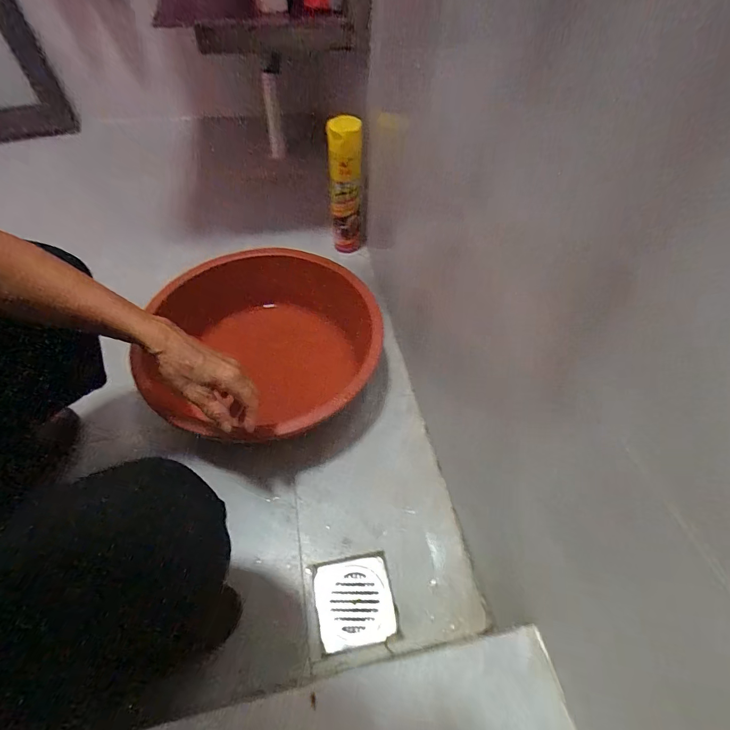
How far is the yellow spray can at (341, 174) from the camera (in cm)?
82.8
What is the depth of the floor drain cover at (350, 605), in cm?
51.0
